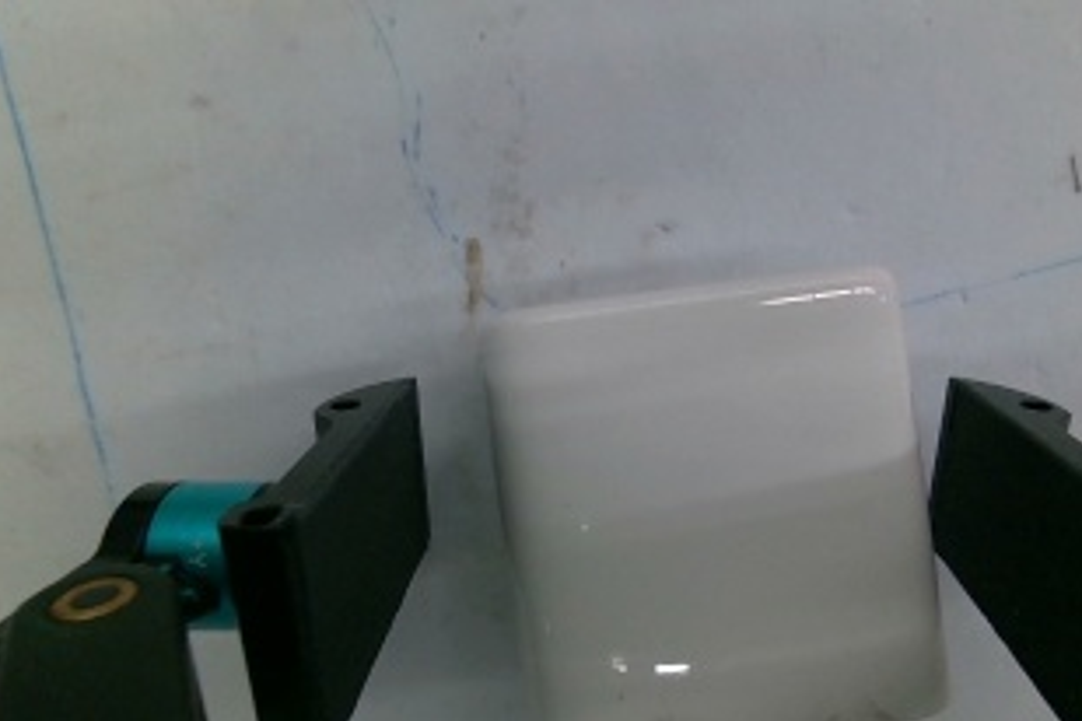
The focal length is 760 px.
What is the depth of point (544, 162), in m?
0.106
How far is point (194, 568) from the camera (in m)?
0.068
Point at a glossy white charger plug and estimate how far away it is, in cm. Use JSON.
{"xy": [712, 498], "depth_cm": 8.0}
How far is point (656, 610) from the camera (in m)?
0.079
